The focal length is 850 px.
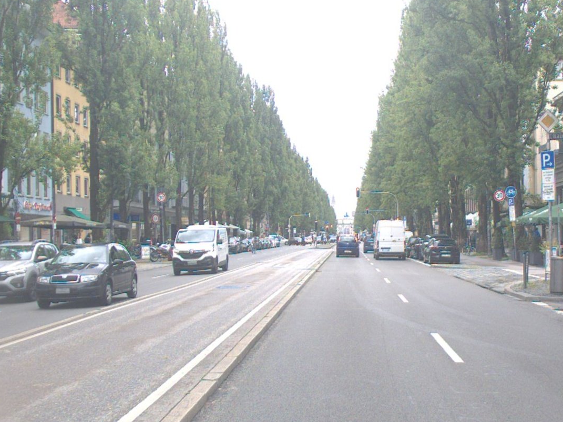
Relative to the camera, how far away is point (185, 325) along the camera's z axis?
13690 mm

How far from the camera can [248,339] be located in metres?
11.9

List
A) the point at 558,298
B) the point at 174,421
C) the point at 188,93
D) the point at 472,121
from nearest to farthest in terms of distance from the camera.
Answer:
1. the point at 174,421
2. the point at 558,298
3. the point at 472,121
4. the point at 188,93

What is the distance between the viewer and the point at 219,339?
1169 cm

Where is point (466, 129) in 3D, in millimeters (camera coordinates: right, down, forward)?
(12092, -5116, 55051)

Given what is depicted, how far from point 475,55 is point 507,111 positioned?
3433 mm

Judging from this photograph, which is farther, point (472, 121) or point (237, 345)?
point (472, 121)

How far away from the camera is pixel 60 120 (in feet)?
188

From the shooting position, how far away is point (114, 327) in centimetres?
1346

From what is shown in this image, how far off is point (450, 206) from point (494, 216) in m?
18.1

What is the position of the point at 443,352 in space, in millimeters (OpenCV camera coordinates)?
(2141, 1790, 11069)

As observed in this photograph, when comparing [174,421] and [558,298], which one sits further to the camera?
[558,298]

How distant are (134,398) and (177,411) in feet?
2.21

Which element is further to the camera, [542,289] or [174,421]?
[542,289]

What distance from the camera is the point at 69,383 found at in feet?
27.3

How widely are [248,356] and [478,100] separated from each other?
40.5 metres

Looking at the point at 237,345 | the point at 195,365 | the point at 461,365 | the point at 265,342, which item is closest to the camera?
the point at 195,365

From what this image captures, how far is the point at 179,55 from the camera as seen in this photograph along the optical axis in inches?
3101

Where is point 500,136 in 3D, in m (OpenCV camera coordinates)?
(12.84, -4.16, 49.18)

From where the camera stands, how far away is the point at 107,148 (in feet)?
182

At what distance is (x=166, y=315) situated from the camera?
15271 mm

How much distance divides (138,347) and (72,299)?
9.32 meters

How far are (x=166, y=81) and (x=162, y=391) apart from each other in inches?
2800
